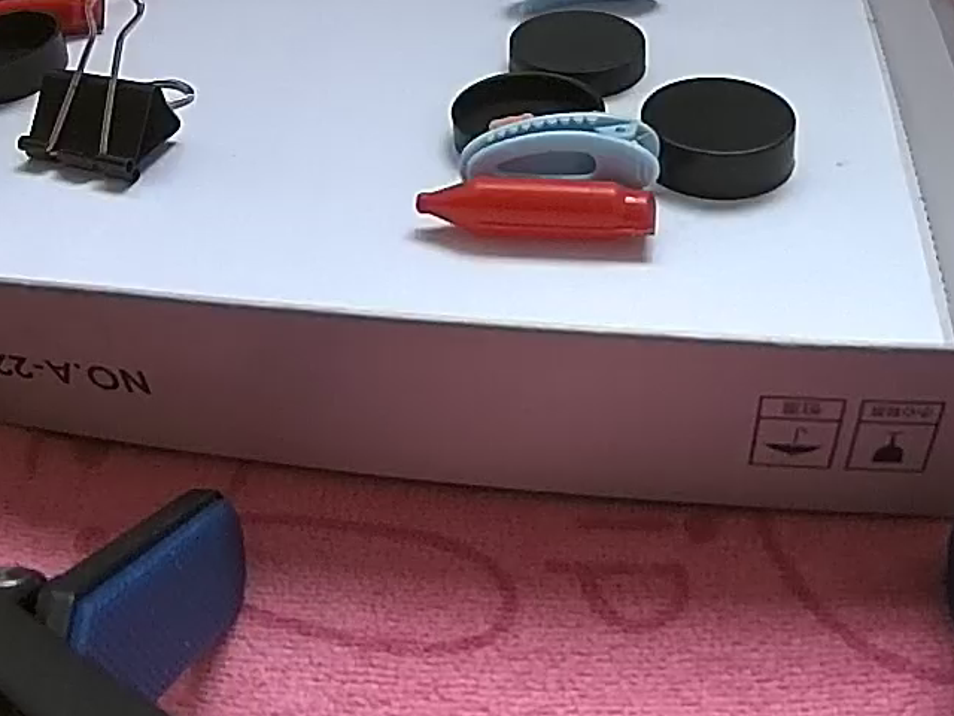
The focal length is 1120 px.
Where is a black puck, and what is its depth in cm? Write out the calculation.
Location: (729, 140)
Endpoints: (659, 137), (795, 137)
Span in pixels = 795 − 659 = 136 px
Physical span ≈ 2.8 cm
Depth = focal length × physical span ÷ span in pixels = 1120 × 2.8 ÷ 136 = 23.1 cm
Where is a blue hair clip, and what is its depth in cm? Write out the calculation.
Location: (596, 148)
Endpoints: (469, 144), (659, 152)
Span in pixels = √((659 − 469)² + (152 − 144)²) = 190 px
Physical span ≈ 3.8 cm
Depth = focal length × physical span ÷ span in pixels = 1120 × 3.8 ÷ 190 = 22.4 cm
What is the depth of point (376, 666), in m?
0.143
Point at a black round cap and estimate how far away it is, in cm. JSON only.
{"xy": [17, 46], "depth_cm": 26.4}
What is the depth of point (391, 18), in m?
0.290
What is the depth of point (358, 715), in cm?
13.6
